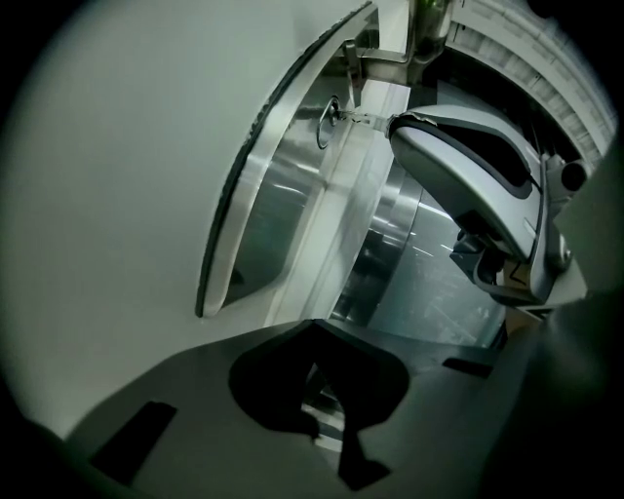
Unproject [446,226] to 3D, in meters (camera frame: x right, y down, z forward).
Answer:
(0.491, -0.084, 0.430)

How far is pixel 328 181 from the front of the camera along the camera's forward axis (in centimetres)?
12.5

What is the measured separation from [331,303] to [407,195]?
495mm

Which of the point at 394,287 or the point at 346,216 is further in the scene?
the point at 394,287

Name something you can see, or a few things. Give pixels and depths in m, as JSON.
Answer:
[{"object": "key", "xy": [363, 120], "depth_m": 0.070}, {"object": "lock cylinder", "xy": [329, 124], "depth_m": 0.077}]

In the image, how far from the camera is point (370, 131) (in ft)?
0.387

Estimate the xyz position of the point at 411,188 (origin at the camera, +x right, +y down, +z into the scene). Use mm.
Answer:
(366, -224, 460)

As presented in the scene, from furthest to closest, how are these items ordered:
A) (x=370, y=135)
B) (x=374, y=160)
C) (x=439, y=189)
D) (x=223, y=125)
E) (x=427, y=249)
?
(x=427, y=249), (x=374, y=160), (x=370, y=135), (x=439, y=189), (x=223, y=125)

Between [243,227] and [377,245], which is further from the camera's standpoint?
[377,245]

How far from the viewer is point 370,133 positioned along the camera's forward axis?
0.118 m

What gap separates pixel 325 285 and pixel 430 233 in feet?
1.677

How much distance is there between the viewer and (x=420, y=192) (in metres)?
0.453

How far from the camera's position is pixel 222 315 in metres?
0.080

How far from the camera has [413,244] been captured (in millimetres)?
467

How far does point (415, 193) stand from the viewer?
0.457 metres

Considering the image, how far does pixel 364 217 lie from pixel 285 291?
0.132 m

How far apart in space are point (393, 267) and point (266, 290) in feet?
1.613

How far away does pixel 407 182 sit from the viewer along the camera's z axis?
0.462 meters
